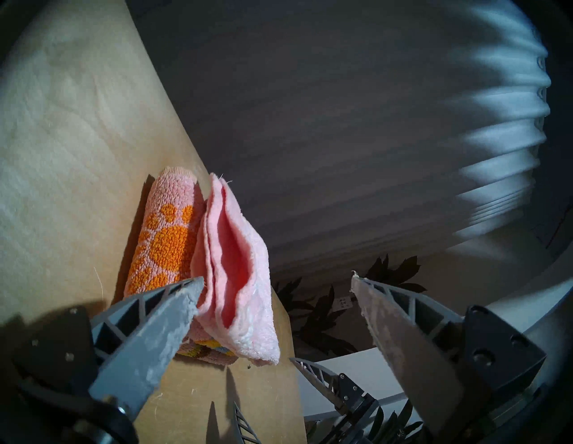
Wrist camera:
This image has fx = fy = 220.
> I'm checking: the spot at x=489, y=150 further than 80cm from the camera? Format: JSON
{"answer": true}
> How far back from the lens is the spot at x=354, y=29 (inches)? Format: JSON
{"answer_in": 26.3}
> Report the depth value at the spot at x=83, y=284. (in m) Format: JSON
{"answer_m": 0.122}
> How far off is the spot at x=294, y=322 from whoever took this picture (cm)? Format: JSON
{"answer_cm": 136.4}
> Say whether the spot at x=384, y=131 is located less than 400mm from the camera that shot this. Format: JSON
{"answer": false}
